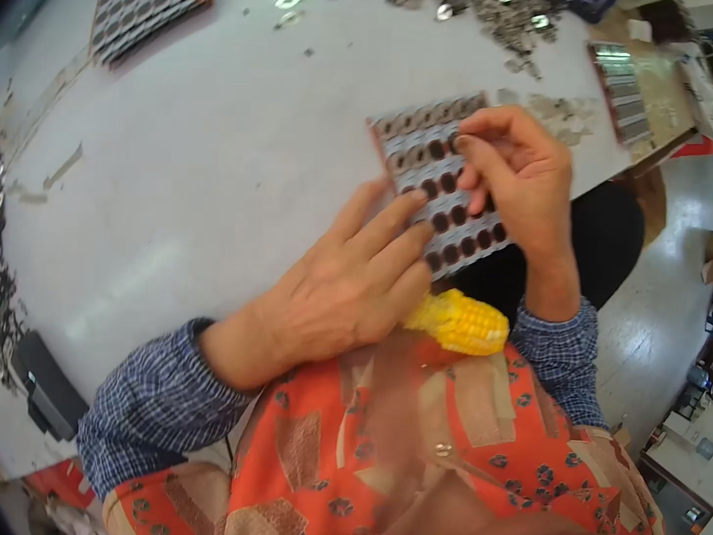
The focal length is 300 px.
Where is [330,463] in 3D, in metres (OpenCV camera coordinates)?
(-0.021, 0.126, 0.165)

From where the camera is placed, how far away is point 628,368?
1.471 m

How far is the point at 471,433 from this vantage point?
18.7 centimetres

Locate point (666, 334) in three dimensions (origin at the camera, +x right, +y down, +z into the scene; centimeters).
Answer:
(268.1, 59.7, 152.6)

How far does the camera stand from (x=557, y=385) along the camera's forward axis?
10.15 inches

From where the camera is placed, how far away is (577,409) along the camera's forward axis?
0.229m

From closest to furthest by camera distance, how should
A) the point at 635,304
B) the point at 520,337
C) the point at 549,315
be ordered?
the point at 549,315 → the point at 520,337 → the point at 635,304

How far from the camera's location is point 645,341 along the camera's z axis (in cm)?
144.9

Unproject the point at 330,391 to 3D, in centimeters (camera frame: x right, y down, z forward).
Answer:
(-2.3, 9.8, 22.6)

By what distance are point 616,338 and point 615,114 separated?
185.0 cm

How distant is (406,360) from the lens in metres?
0.256

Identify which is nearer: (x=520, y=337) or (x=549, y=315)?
(x=549, y=315)

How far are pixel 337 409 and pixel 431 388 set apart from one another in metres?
0.076

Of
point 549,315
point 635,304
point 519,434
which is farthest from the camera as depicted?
point 635,304

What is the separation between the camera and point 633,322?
1.358m

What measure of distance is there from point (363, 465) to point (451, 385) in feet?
0.335

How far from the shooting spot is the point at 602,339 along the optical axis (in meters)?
1.330

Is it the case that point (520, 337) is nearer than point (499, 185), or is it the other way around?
point (499, 185)

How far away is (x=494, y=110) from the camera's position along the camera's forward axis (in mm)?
185

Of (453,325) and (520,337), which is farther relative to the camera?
(520,337)

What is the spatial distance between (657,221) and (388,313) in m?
1.340

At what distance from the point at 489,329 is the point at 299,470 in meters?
0.169

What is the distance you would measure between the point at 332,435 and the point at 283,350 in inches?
2.78
